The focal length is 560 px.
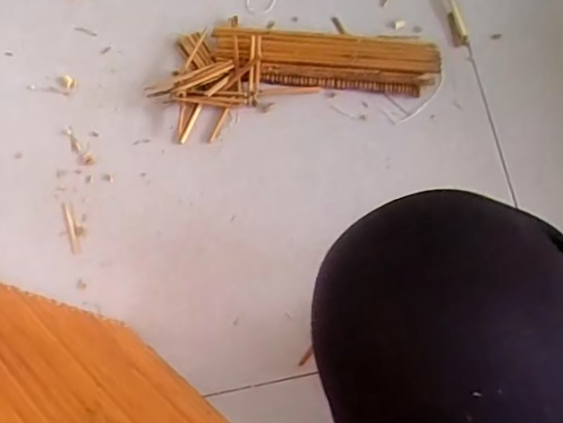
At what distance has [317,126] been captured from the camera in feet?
2.194

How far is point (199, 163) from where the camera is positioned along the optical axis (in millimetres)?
674

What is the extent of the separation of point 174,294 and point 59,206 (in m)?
0.172

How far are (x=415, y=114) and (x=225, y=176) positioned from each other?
0.777 feet

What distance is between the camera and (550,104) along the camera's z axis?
25.34 inches

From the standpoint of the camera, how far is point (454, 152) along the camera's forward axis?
65.3 cm

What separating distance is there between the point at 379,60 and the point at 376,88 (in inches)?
1.35

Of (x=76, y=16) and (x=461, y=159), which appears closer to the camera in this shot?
(x=461, y=159)

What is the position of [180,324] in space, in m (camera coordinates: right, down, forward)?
(-0.114, 0.128, 0.638)

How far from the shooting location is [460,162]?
64.6 centimetres

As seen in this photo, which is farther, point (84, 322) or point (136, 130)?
point (136, 130)

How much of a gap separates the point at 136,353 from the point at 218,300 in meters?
0.118

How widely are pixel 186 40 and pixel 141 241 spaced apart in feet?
0.825

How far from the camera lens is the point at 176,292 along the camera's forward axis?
2.122 ft

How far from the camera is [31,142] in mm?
677

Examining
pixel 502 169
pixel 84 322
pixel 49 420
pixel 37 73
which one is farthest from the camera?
pixel 37 73

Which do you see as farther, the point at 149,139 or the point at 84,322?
the point at 149,139

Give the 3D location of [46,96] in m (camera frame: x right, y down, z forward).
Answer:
(-0.287, -0.141, 0.692)

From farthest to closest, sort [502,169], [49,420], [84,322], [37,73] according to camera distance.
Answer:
1. [37,73]
2. [502,169]
3. [84,322]
4. [49,420]

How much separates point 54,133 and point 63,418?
42.6 cm

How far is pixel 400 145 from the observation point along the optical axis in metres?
0.667

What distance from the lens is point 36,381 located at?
37.0 centimetres

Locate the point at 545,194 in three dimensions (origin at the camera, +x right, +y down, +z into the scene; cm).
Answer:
(31.2, -2.0, 66.6)
